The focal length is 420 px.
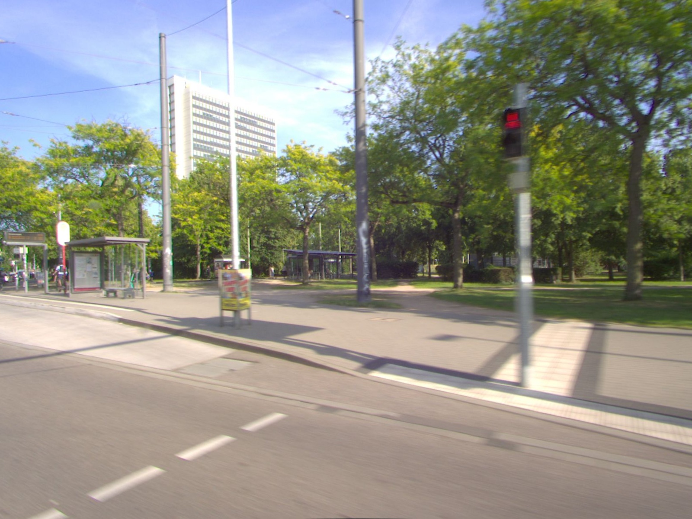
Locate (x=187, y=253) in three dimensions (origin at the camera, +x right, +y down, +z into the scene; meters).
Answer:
(-22.46, -0.81, 60.79)

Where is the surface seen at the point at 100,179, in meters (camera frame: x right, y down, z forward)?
(-15.91, -4.97, 28.07)

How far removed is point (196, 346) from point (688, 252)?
1607 inches

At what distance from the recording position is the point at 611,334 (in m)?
7.91

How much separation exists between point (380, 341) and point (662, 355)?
14.4 feet

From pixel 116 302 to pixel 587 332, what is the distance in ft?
51.6

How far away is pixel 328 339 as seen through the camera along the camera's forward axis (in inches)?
315

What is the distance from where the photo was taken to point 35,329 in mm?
10883

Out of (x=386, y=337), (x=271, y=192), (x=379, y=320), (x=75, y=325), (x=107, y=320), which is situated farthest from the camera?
(x=271, y=192)

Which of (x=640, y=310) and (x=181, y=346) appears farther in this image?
(x=640, y=310)

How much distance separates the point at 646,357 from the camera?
6.14m

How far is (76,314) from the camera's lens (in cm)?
1385

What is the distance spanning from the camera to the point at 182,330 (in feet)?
30.7

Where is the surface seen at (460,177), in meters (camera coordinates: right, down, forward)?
(5.03, -3.47, 18.55)

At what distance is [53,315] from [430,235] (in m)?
38.1

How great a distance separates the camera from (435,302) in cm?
1578

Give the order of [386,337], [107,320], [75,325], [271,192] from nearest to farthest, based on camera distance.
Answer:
[386,337]
[75,325]
[107,320]
[271,192]

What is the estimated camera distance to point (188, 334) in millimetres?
9034

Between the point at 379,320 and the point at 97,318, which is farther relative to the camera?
the point at 97,318

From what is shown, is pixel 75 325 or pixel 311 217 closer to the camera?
pixel 75 325

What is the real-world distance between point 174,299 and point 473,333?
42.1 feet

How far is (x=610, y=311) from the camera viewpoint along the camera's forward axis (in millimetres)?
11328

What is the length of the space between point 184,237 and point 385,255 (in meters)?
29.1
